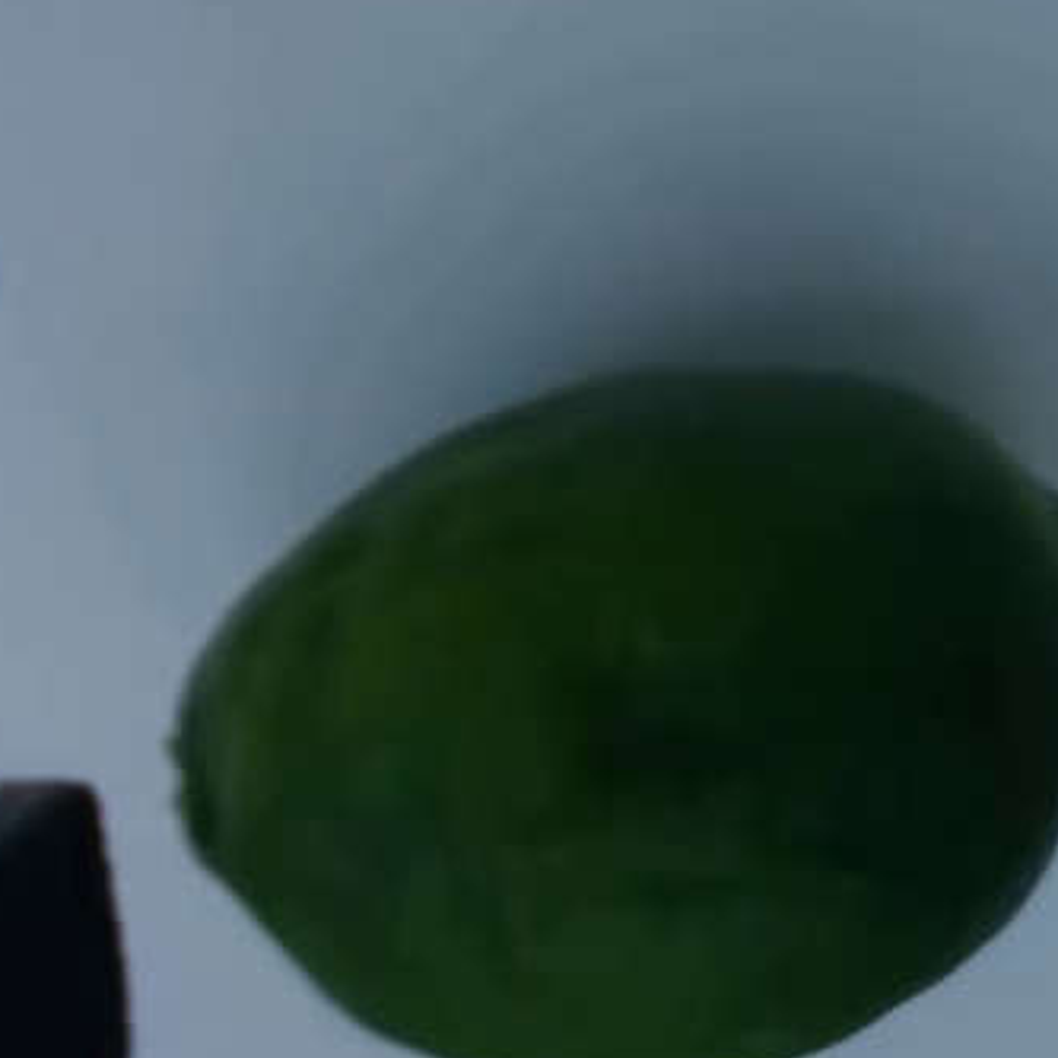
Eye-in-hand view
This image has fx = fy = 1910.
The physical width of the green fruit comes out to 81 millimeters.
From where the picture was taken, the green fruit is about 160 millimeters away.
